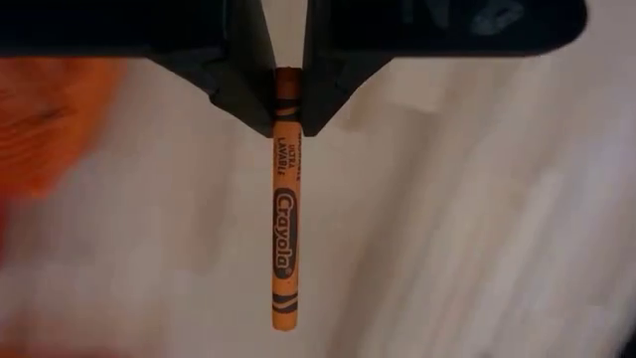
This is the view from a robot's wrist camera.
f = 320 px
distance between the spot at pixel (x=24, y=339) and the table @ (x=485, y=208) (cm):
37.4
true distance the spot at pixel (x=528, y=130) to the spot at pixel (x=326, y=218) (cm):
16.3
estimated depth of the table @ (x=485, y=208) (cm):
25.0
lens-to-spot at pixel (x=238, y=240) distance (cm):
24.1
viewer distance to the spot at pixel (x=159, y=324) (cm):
25.5
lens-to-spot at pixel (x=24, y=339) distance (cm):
24.9
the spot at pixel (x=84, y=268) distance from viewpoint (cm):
23.7
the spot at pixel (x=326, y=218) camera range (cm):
24.2
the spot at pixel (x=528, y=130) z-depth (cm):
23.6
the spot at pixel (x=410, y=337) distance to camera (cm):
27.7
